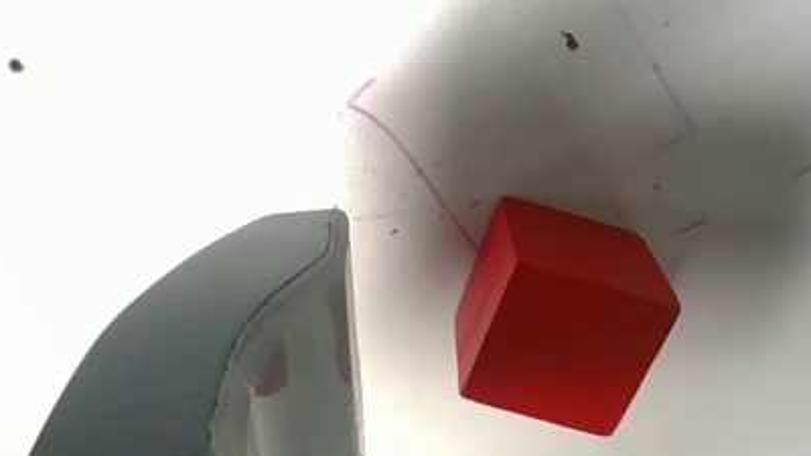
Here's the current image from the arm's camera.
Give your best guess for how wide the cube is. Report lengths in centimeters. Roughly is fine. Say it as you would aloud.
five centimetres
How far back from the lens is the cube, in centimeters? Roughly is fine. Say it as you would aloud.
eighteen centimetres
